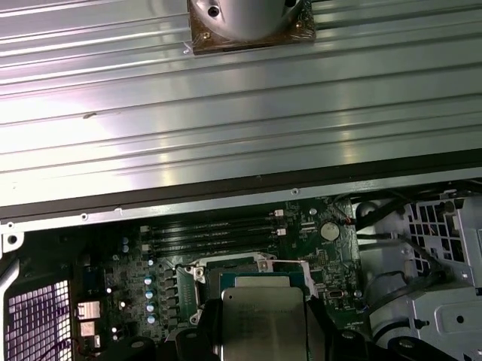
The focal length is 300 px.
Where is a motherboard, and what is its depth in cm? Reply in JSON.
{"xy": [173, 262], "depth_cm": 33.4}
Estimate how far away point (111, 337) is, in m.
0.319
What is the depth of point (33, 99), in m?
0.396
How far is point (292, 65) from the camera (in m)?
0.383
